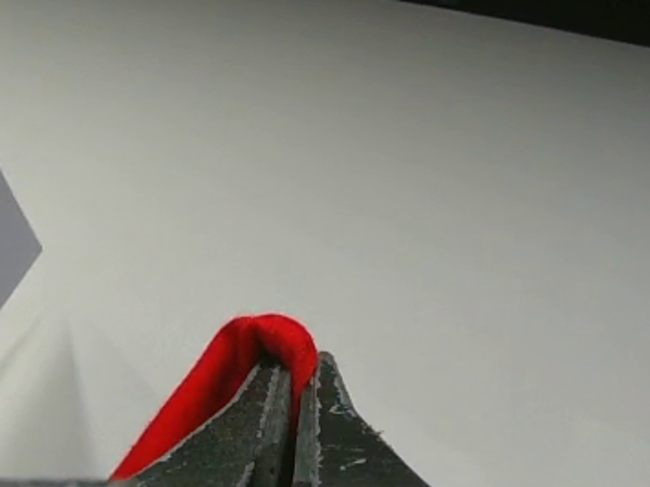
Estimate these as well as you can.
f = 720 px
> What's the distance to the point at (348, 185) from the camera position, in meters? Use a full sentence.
The point at (348, 185) appears at a camera distance of 1.070 metres.
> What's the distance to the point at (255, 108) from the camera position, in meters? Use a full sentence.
The point at (255, 108) appears at a camera distance of 1.178 metres.
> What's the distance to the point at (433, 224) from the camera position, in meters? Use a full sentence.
The point at (433, 224) appears at a camera distance of 1.024 metres.
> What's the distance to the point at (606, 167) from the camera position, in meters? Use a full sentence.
The point at (606, 167) appears at a camera distance of 1.095 metres.
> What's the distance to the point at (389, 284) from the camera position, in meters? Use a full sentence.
The point at (389, 284) appears at a camera distance of 0.959 metres.
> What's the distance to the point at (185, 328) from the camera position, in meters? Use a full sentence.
The point at (185, 328) appears at a camera distance of 0.914 metres.
